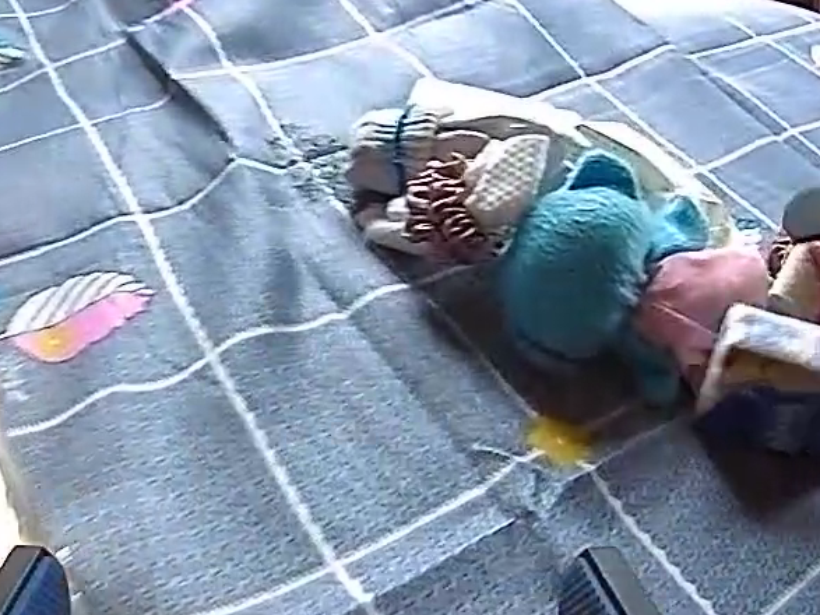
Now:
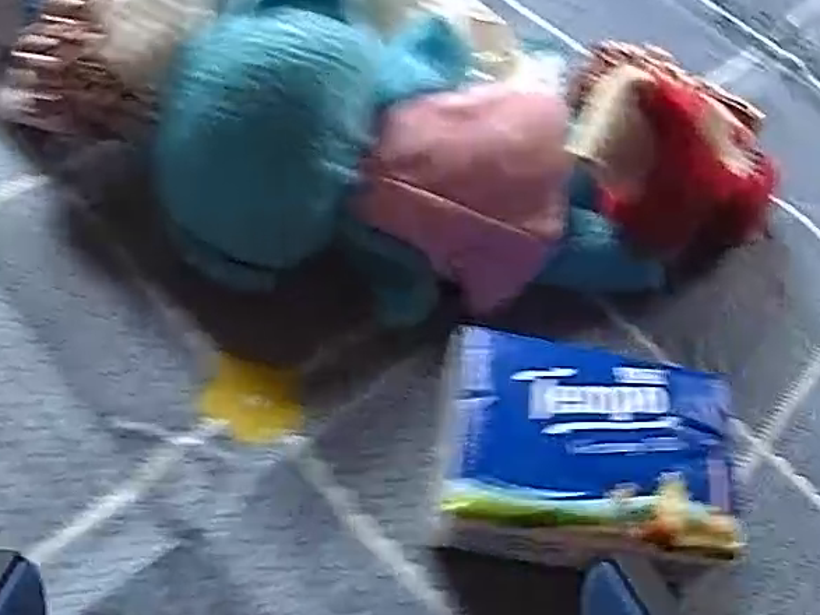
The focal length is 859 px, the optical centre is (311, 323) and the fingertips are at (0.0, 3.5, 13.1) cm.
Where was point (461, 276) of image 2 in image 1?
[697, 372]
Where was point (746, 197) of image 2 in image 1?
out of view
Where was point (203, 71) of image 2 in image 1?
[543, 222]
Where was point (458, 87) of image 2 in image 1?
[699, 247]
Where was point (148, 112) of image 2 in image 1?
[494, 248]
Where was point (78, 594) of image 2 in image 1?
[448, 547]
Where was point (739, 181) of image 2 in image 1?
out of view
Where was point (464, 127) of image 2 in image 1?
[703, 273]
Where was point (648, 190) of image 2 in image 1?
out of view
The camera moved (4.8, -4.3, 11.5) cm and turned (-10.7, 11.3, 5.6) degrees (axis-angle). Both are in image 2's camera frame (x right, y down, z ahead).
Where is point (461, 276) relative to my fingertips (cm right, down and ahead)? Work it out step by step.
In image 1: (697, 372)
Lens distortion: noticeable, but triangulation still works here
With the camera's turn undone = (697, 372) rotated by (10.7, -11.3, -5.6) degrees = (505, 185)
Parallax in y = 185 - 276 = -91 px
Pixels from centre = 185 - 323 = -138 px
Depth = (focal length × move down - pixels from centre × move ahead) / parallax = (859 × (-4.3) - (-138) × 11.5) / (-91) = (-3693.7 - (-1587)) / (-91) = -2106.7 / (-91) = 23.2 cm
Right of the camera = (x - centre x) × depth / focal length = (461 - 311) × 23.2 / 859 = 4.1 cm
Down from the camera = (y - centre y) × depth / focal length = (276 - 323) × 23.2 / 859 = -1.3 cm
From the fingertips = (right, down, depth) - fingertips = (4.1, -1.3, 23.2) - (0.0, 3.5, 13.1) = (4.1, -4.8, 10.1) cm
Between the fingers? no
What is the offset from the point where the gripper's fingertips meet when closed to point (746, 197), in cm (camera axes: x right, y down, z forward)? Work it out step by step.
In image 1: out of view, so can't triangulate
Depth by eye ≈ 23.8 cm
Right of the camera ≈ 13.4 cm
Down from the camera ≈ -3.9 cm
From the fingertips = (right, down, depth) - fingertips = (13.4, -3.9, 23.8) - (0.0, 3.5, 13.1) = (13.4, -7.4, 10.7) cm
Between the fingers? no
